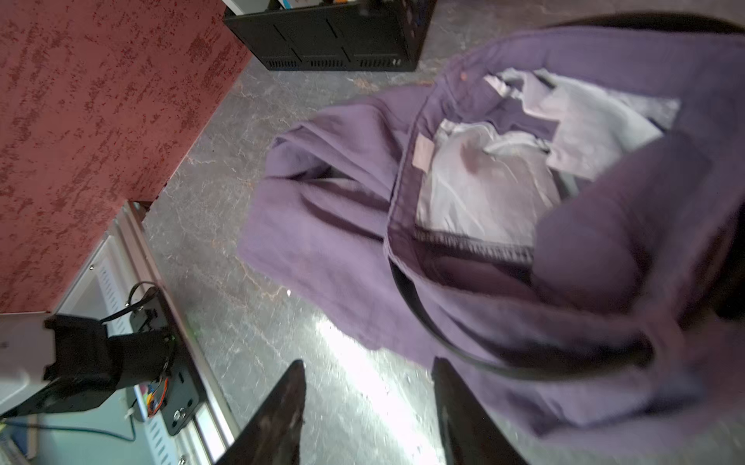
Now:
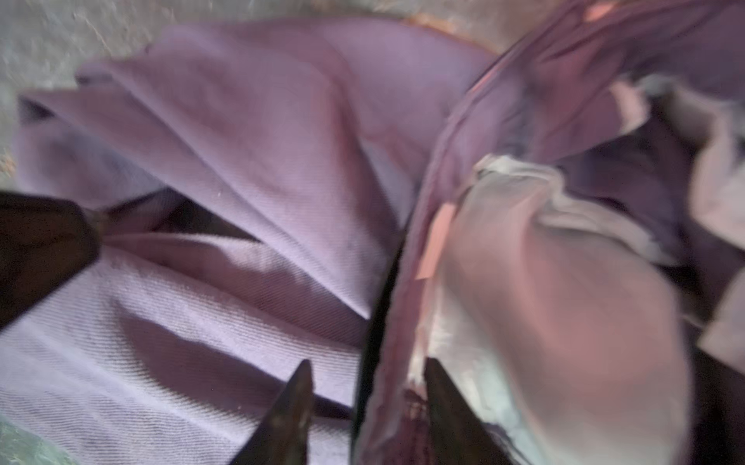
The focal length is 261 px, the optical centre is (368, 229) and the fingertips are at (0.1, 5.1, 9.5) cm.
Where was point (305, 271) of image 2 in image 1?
[370, 188]
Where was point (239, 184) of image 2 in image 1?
[344, 150]
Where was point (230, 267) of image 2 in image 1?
[339, 188]
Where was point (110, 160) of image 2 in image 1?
[297, 156]
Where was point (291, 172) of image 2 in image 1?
[364, 143]
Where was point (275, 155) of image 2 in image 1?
[357, 139]
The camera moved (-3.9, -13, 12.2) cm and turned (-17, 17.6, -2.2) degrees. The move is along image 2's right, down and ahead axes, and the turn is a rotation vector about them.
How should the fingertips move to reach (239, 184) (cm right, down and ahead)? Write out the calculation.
Same point in image 1: (344, 150)
Lens distortion: small, but non-square pixels can throw off triangulation
Depth ≈ 12.0 cm
Right of the camera ≈ -5.9 cm
Down from the camera ≈ -1.9 cm
From the fingertips = (right, down, depth) − fingertips = (-5.9, -1.9, 12.0) − (0.1, 5.1, 9.5) = (-6.0, -7.0, 2.5) cm
Between the fingers? no
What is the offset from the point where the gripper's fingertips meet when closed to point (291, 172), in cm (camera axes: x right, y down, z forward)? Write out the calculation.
Same point in image 1: (364, 143)
Lens distortion: small, but non-square pixels can throw off triangulation
Depth ≈ 12.3 cm
Right of the camera ≈ -3.6 cm
Down from the camera ≈ -2.5 cm
From the fingertips = (right, down, depth) − fingertips = (-3.6, -2.5, 12.3) − (0.1, 5.1, 9.5) = (-3.7, -7.6, 2.8) cm
Between the fingers? no
